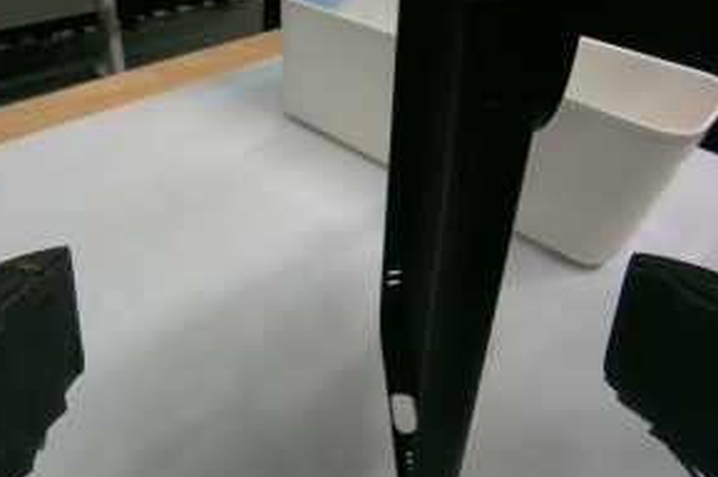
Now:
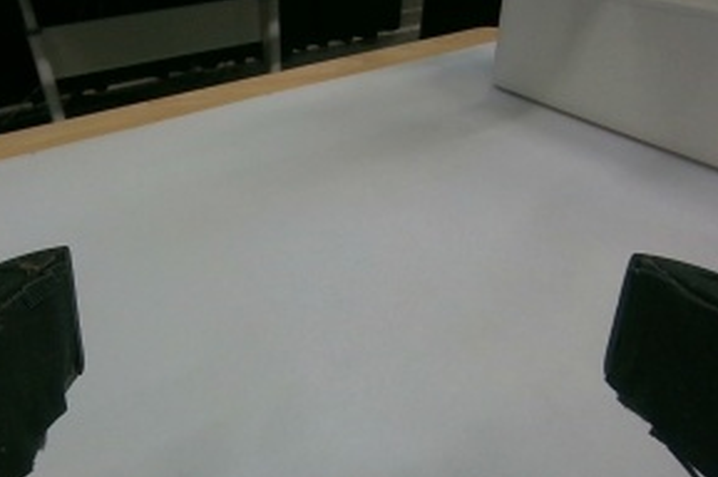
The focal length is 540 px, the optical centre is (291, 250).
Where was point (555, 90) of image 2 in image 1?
[339, 125]
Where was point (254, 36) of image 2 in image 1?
[87, 5]
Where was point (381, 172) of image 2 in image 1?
[129, 252]
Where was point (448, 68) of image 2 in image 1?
[240, 88]
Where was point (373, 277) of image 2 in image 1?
[82, 427]
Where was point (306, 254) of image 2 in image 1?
hidden
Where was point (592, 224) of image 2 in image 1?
[352, 311]
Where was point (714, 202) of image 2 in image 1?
hidden
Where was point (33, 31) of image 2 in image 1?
out of view
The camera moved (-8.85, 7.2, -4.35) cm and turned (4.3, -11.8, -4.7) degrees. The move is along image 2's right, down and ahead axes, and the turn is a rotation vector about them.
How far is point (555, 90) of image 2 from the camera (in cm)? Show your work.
Same point in image 1: (339, 125)
Lens distortion: small
With the camera's turn undone = (339, 125) rotated by (-4.3, 11.8, 4.7) degrees = (462, 172)
Parallax in x = 462 − 555 = -93 px
Pixels from centre = 462 − 291 = 171 px
Depth = (focal length × move right − pixels from centre × move ahead) ÷ parallax = (540 × (-8.85) − 171 × (-4.35)) ÷ (-93) = (-4779 − (-743.85)) ÷ (-93) = -4035.15 ÷ (-93) = 43.4 cm
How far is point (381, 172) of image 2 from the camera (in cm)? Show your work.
Same point in image 1: (129, 252)
Lens distortion: small
With the camera's turn undone = (129, 252) rotated by (-4.3, 11.8, 4.7) degrees = (243, 283)
Parallax in x = 243 − 381 = -138 px
Pixels from centre = 243 − 291 = -48 px
Depth = (focal length × move right − pixels from centre × move ahead) ÷ parallax = (540 × (-8.85) − (-48) × (-4.35)) ÷ (-138) = (-4779 − 208.8) ÷ (-138) = -4987.8 ÷ (-138) = 36.1 cm
